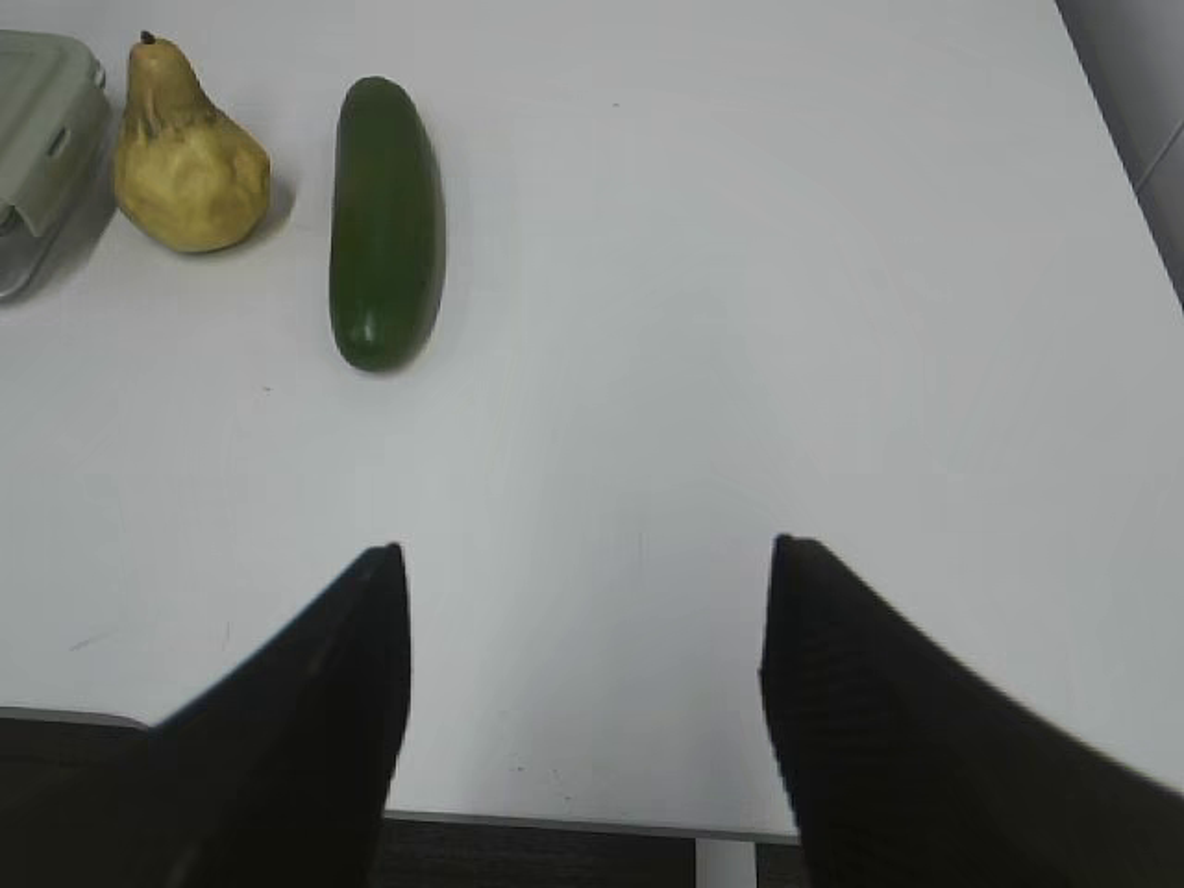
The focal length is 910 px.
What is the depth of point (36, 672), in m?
0.322
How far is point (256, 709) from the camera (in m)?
0.078
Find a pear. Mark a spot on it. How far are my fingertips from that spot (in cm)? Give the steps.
Where the fingertips would meet: at (587, 600), depth ≈ 12.1 cm
Pear: at (187, 156), depth ≈ 39.3 cm
Forward = object depth − fingertip depth = 39.3 − 12.1 = 27.2 cm
Right of the fingertips ≈ -17.4 cm
Down from the fingertips ≈ -13.5 cm
Distance = √(forward² + right² + down²) = √(27.2² + (-17.4)² + (-13.5)²) = 35.0 cm
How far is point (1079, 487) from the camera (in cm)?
38.5
